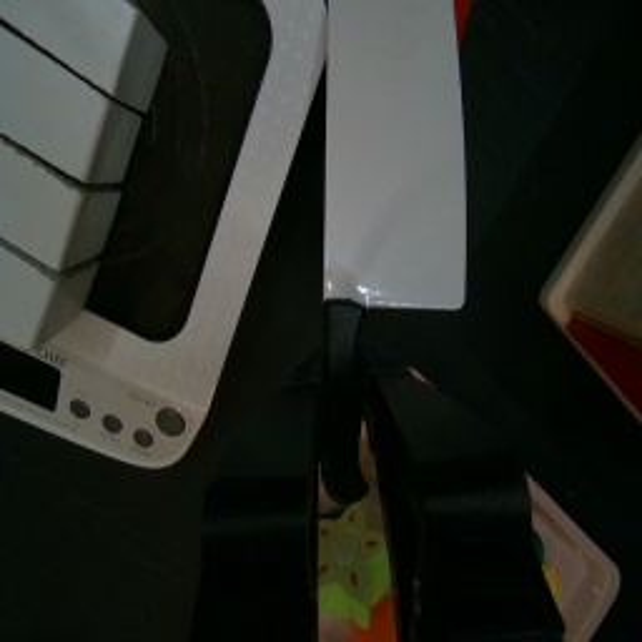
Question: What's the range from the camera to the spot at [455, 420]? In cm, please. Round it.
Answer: 9 centimetres

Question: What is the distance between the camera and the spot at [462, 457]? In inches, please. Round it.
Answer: 3 inches

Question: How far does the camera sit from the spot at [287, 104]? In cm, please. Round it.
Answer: 15 centimetres

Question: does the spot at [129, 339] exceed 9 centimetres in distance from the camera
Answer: yes

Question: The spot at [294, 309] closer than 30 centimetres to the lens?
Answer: yes

